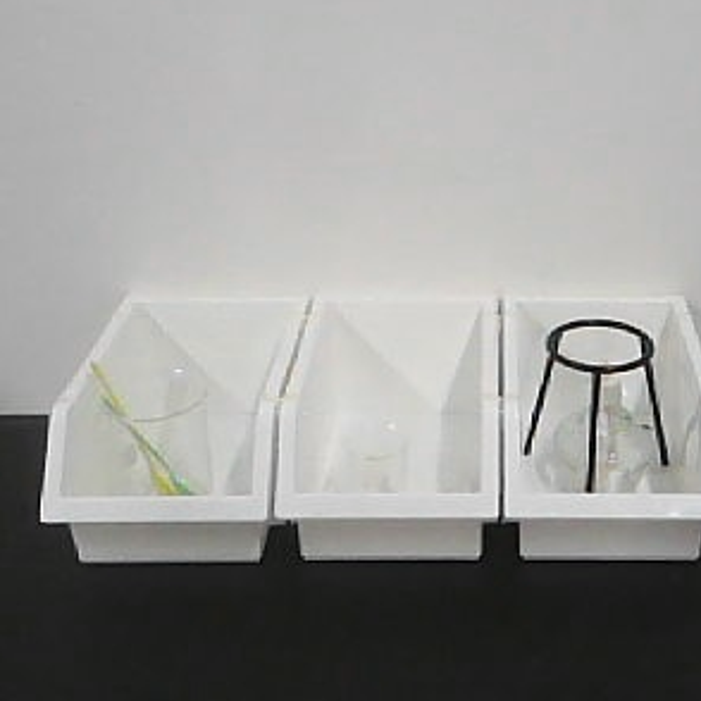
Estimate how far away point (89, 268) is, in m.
0.98
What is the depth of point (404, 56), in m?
0.91
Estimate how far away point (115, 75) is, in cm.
91.8
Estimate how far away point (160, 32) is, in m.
0.90
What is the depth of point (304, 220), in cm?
96.0
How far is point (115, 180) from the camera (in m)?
0.94
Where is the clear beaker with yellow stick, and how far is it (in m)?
(168, 430), 0.985 m
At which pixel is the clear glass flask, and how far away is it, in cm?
(625, 466), 91.1 cm
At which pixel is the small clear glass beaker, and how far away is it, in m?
(377, 444), 0.969 m
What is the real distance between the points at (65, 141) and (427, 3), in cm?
31.2
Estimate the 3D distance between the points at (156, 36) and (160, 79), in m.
0.03
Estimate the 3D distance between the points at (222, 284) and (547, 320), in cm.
27.3
